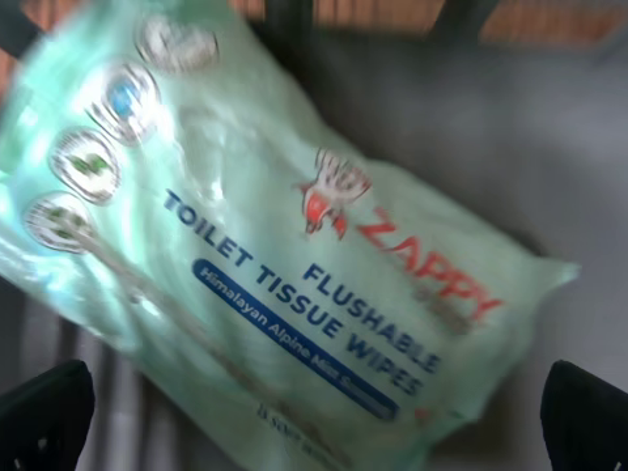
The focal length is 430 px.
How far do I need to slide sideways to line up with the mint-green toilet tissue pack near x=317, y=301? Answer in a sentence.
The left/right gap between the gripper fingers and the mint-green toilet tissue pack measures 2 mm to the right.

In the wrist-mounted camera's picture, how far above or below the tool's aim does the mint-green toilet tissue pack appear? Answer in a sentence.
In tool coordinates, the vertical delta from the gripper's pointing axis to the mint-green toilet tissue pack is 24 mm up.

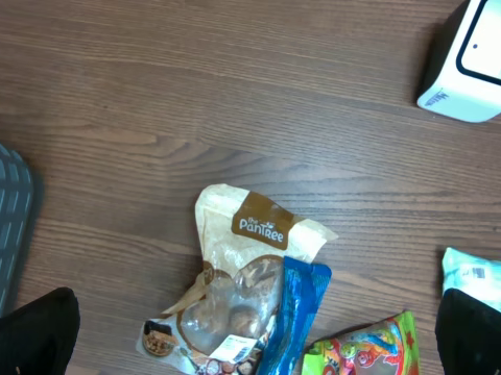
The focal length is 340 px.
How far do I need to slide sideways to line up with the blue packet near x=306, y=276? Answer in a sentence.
The left/right gap between the gripper fingers and the blue packet near x=306, y=276 measures 60 mm to the right.

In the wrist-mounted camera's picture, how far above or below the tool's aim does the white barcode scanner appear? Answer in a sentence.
In tool coordinates, the vertical delta from the gripper's pointing axis to the white barcode scanner is 60 mm up.

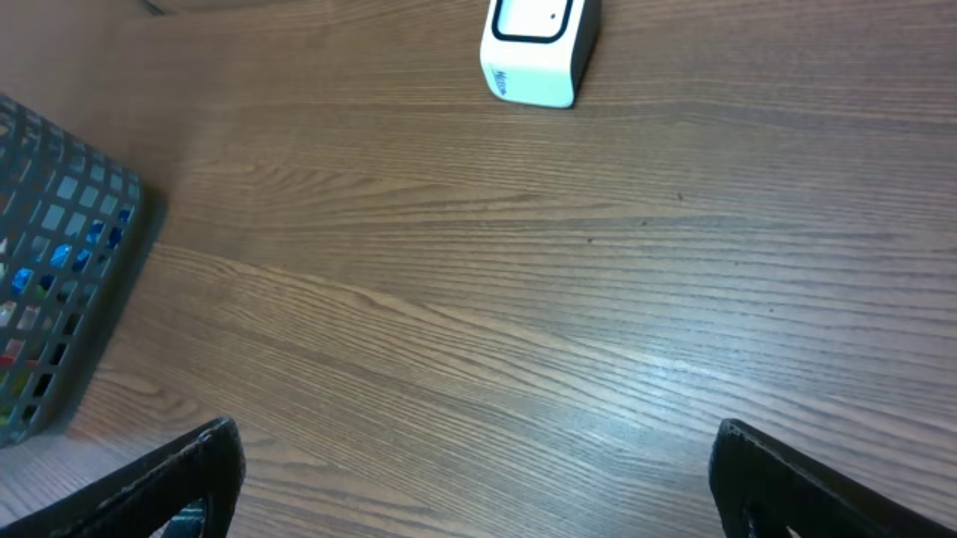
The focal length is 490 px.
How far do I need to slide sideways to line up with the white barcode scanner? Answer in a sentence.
The left/right gap between the gripper fingers and the white barcode scanner measures 55 mm to the right.

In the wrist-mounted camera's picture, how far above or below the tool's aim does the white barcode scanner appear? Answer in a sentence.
In tool coordinates, the vertical delta from the gripper's pointing axis to the white barcode scanner is 79 mm up.

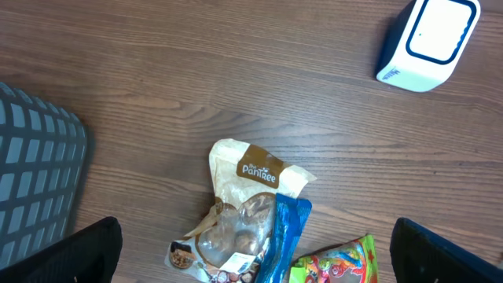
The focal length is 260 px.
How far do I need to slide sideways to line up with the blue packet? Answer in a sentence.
The left/right gap between the gripper fingers and the blue packet measures 60 mm to the right.

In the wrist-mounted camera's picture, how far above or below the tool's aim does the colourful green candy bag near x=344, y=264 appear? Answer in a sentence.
In tool coordinates, the vertical delta from the gripper's pointing axis to the colourful green candy bag is 246 mm down.

